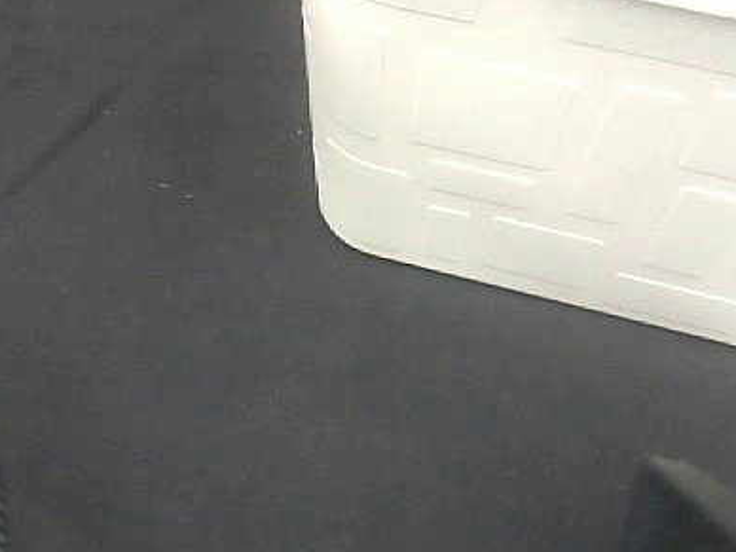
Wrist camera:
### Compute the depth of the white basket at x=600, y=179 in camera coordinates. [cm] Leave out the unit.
31

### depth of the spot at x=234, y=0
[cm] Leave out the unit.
48

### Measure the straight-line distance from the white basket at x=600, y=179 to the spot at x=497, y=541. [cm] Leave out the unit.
13

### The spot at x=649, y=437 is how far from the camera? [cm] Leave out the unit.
35

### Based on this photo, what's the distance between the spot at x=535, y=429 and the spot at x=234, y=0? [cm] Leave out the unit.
26

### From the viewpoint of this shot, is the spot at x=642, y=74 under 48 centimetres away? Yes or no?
yes

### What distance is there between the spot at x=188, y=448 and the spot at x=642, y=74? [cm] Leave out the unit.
20

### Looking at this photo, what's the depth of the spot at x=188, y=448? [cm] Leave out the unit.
34

